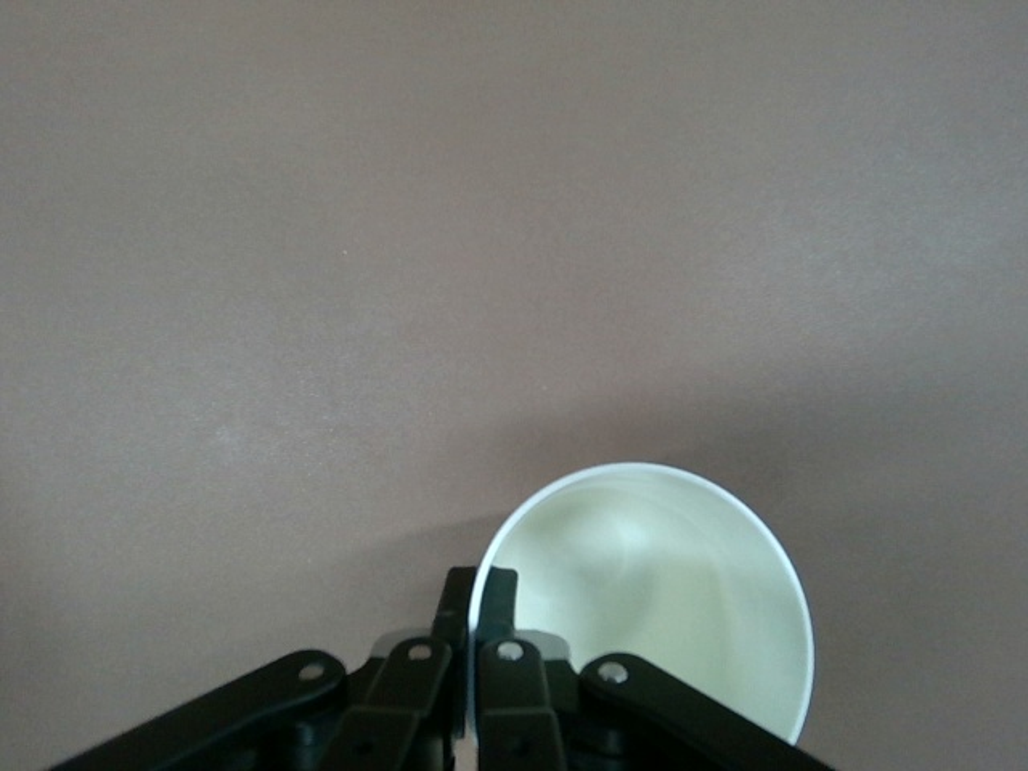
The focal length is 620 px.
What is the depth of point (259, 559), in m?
0.226
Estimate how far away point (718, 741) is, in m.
0.092
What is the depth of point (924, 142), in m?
0.240
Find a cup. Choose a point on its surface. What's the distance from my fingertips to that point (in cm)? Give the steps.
Where the fingertips would meet: at (480, 627), depth ≈ 16.4 cm
Cup: at (640, 561), depth ≈ 20.8 cm
Ahead = object depth - fingertip depth = 20.8 - 16.4 = 4.4 cm
Right of the fingertips ≈ 5.1 cm
Down from the fingertips ≈ -0.6 cm
Distance = √(ahead² + right² + down²) = √(4.4² + 5.1² + (-0.6)²) = 6.8 cm
